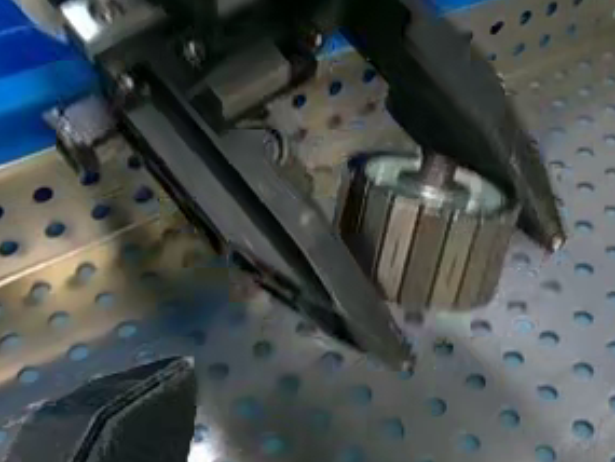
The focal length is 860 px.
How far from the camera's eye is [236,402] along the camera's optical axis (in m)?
0.231

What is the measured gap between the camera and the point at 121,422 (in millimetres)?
78

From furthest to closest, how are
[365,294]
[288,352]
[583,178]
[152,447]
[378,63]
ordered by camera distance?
[583,178], [288,352], [378,63], [365,294], [152,447]

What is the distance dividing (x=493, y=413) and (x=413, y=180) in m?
0.092

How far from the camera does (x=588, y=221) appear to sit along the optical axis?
280 mm

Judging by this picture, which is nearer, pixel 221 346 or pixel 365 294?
pixel 365 294

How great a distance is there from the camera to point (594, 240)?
0.896ft

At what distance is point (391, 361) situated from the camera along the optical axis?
0.156 metres

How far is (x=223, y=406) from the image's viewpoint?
0.756 feet

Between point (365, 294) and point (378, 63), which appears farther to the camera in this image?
point (378, 63)

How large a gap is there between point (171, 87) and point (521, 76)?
208mm

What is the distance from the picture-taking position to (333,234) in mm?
160

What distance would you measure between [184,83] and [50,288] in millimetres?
114

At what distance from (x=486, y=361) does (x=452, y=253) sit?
0.092m

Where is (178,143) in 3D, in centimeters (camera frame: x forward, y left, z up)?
(17.2, 2.5, 1.7)

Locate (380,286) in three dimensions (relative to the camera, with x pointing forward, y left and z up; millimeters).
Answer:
(161, -14, -11)

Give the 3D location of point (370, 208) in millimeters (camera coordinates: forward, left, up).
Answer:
(158, -12, 4)

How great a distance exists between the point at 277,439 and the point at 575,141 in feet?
0.546

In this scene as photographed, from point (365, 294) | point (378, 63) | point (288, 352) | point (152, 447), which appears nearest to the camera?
point (152, 447)

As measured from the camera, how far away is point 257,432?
0.736 feet

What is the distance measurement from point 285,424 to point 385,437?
0.027 metres

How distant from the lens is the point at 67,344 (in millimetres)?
246
